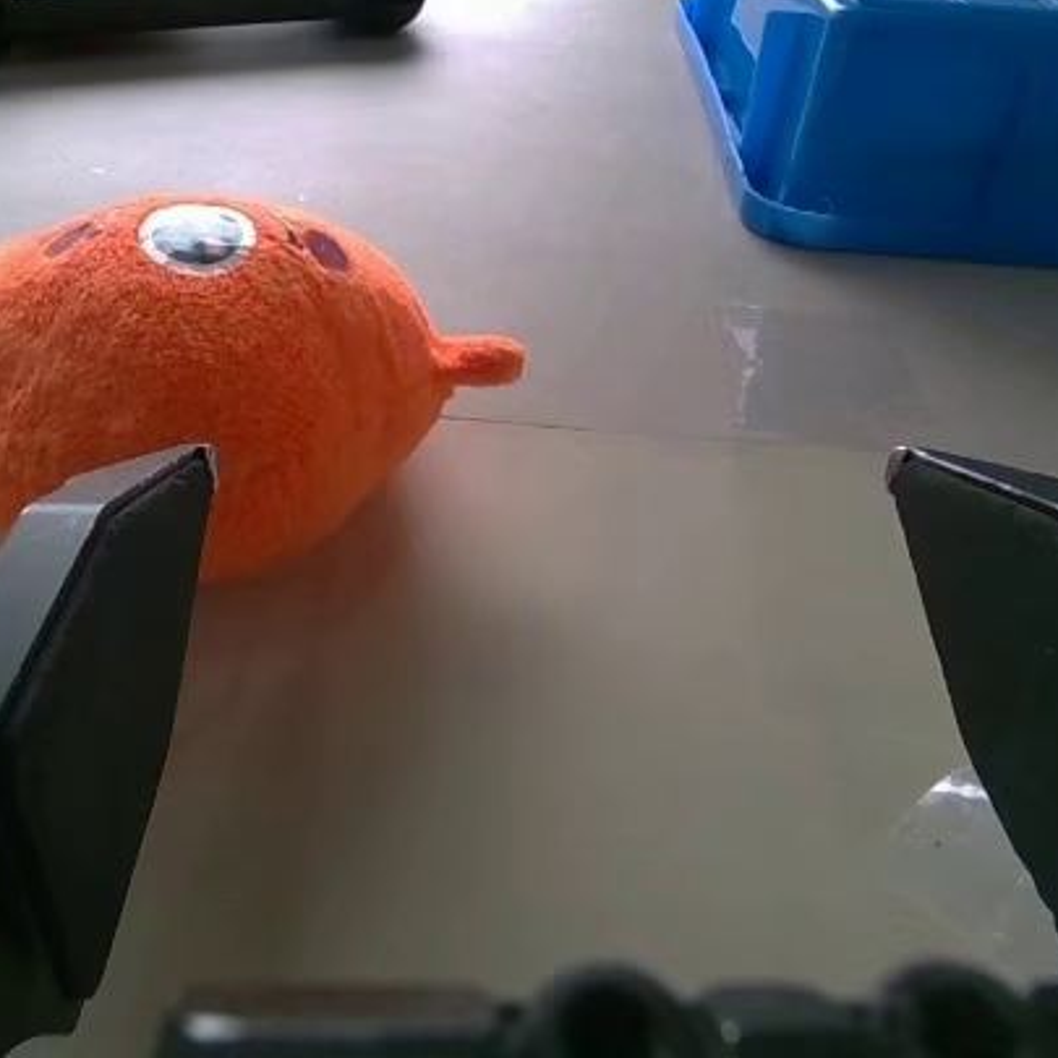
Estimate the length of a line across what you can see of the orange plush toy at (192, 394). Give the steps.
Actual span ≈ 6.7 cm
Edges: (52, 227), (316, 541)
Span in pixels = √((316 - 52)² + (541 - 227)²) = 410 px
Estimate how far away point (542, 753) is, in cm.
15.2
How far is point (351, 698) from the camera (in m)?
0.158
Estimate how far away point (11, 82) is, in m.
0.397
